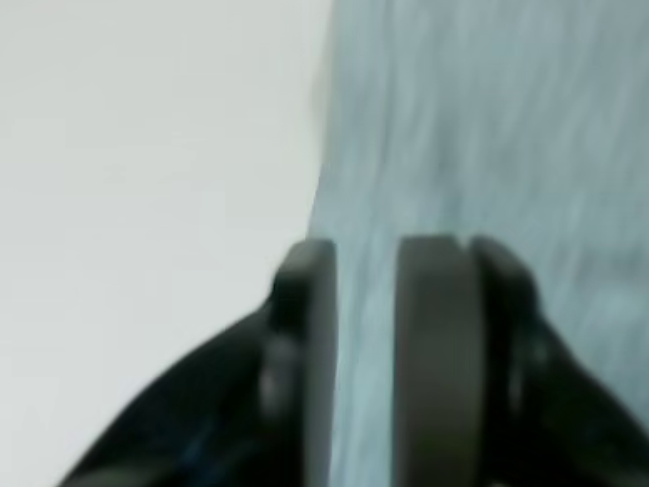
depth reading for the spot at pixel column 508, row 357 (centimetres): 9.5
the spot at pixel column 586, row 464/the spot at pixel column 62, row 54 closer to camera: spot at pixel column 586, row 464
more distant: the spot at pixel column 59, row 127 or the spot at pixel column 598, row 459: spot at pixel column 59, row 127
the spot at pixel column 598, row 459–the spot at pixel column 59, row 127 distance (centimetres): 20.7
camera depth of the spot at pixel column 20, row 461 (centimetres): 21.1
viewer distance to the spot at pixel column 226, row 175 (centimetres): 25.4
the spot at pixel column 20, row 461 ↔ the spot at pixel column 508, row 357 distance (centimetres): 15.1
